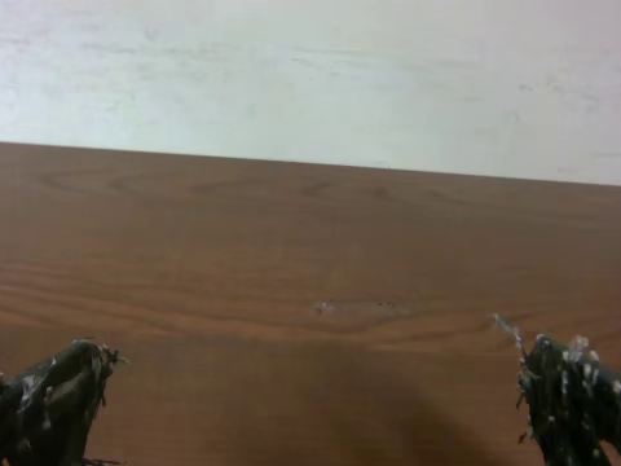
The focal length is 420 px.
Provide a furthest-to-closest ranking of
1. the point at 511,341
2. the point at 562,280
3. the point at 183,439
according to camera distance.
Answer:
the point at 562,280, the point at 511,341, the point at 183,439

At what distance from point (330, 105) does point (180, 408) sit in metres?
0.431

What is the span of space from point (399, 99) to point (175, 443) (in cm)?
48.4

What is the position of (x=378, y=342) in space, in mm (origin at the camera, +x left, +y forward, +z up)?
(-52, 326, -84)

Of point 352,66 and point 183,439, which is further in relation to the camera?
point 352,66

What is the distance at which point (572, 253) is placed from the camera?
45.5 centimetres

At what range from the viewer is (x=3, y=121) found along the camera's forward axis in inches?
23.18

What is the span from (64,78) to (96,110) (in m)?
0.055

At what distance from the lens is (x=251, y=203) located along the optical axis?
498mm

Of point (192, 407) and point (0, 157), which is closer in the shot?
point (192, 407)

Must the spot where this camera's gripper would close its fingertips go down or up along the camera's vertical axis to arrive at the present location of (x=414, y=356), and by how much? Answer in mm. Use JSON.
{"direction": "down", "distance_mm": 58}

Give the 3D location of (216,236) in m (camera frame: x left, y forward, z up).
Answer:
(0.098, 0.436, -0.003)

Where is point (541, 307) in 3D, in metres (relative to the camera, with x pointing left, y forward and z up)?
(-0.205, 0.373, -0.066)

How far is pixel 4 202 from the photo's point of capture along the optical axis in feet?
1.519

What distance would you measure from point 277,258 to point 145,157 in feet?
1.002

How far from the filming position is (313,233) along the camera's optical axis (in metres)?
0.453

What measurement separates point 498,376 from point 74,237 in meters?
0.402

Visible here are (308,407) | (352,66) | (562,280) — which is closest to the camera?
(308,407)

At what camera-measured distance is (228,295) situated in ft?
1.178

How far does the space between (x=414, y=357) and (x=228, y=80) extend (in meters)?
0.425

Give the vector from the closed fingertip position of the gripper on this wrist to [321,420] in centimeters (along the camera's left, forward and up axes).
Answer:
(-0.8, 17.1, -8.4)

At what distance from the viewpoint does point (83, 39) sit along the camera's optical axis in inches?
20.93

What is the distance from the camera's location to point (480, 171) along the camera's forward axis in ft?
2.021

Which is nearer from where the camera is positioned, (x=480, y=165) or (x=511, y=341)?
(x=511, y=341)

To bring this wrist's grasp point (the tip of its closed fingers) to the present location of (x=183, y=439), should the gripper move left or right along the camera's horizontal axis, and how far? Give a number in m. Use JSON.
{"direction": "left", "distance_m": 0.075}

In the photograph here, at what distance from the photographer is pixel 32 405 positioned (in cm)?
7.1

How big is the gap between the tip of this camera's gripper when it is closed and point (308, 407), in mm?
196
